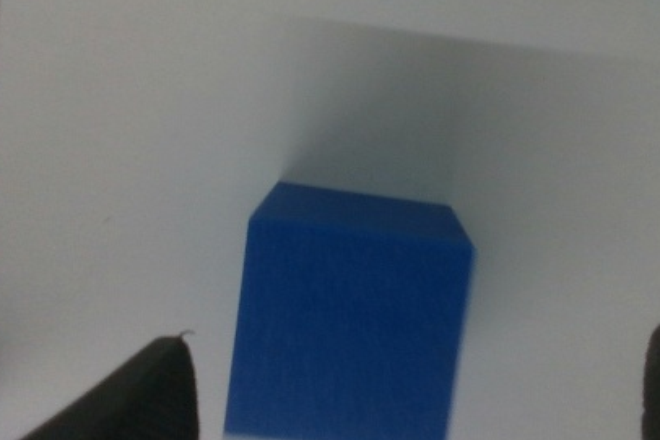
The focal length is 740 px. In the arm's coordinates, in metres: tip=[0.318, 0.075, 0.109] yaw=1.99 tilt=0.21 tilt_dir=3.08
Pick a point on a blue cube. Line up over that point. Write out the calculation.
Blue cube: pixel (353, 320)
Where the gripper would land: (390, 299)
Offset right in the image ≈ -0.009 m
Offset up in the image ≈ -0.005 m
Image right, in the arm's axes = (cos(yaw), sin(yaw)) = (cos(1.99), sin(1.99)) = (-0.407, 0.913)
Image up, in the arm's axes = (-sin(yaw), cos(yaw)) = (-0.913, -0.407)
Move = offset right * image right + offset up * image up = -0.009 * (-0.407, 0.913) + (-0.005) * (-0.913, -0.407) = (0.008, -0.006) m
New position = tip + move = (0.318, 0.075) + (0.008, -0.006) = (0.326, 0.069) m
Length of the move = sqrt(0.008^2 + (-0.006)^2) = 0.010 m
Lined up before moving (within 0.02 m)? 0.010 < 0.02, so yes
